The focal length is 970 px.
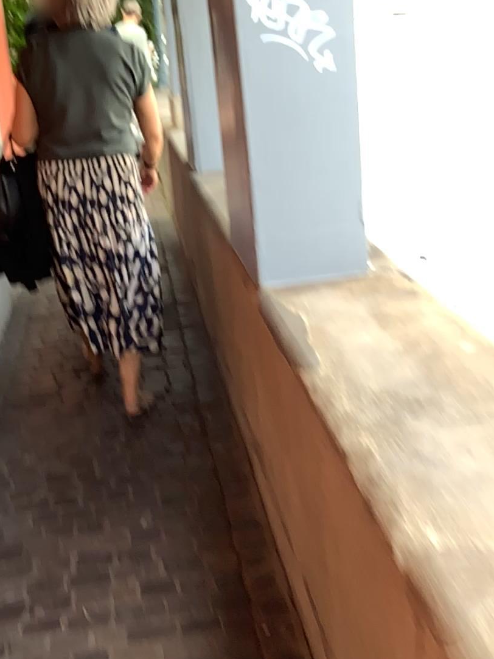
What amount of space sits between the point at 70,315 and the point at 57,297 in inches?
3.6

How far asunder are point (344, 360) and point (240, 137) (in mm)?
728

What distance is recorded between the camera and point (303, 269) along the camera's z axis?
2.48 metres

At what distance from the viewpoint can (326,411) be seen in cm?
173

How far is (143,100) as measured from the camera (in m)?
3.57

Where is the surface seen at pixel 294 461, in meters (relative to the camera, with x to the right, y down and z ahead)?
(0.11, 0.30, 2.18)

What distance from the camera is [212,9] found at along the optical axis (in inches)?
93.1

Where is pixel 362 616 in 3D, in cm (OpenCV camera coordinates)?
(19, 46, 157)

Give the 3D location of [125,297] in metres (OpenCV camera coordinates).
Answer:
(-0.45, -0.12, 3.60)

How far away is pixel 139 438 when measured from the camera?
3520 mm

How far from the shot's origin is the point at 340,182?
7.97 ft

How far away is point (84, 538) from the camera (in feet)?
9.22

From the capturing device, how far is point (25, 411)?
3.86 metres

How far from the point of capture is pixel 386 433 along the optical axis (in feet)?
5.25

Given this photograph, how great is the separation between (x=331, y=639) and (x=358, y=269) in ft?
3.31
